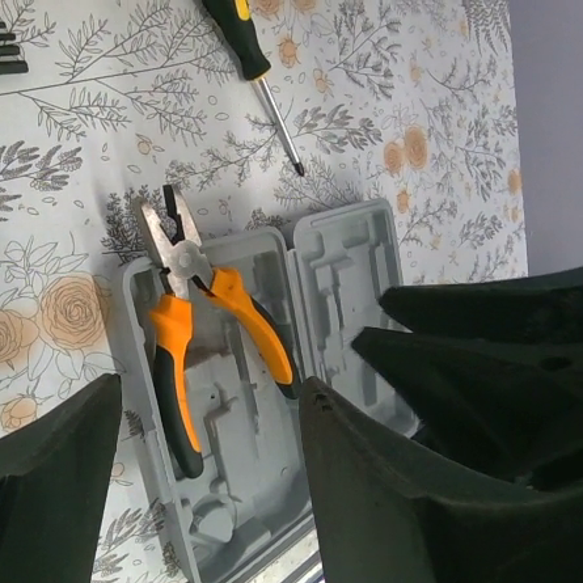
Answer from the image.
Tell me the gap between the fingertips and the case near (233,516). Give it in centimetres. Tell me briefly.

The case near (233,516) lies roughly 20.3 cm from the fingertips.

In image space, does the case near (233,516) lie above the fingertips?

Nope.

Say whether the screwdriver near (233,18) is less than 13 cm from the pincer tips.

nope

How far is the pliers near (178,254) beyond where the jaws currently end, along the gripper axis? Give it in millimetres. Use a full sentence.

The remaining forward travel before the fingers are even with the pliers near (178,254) is 114 mm.

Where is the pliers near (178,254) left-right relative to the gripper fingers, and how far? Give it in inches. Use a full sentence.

Measured sideways from the fingers, the position of the pliers near (178,254) is 0.7 in left.

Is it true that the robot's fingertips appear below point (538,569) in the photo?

Nope.

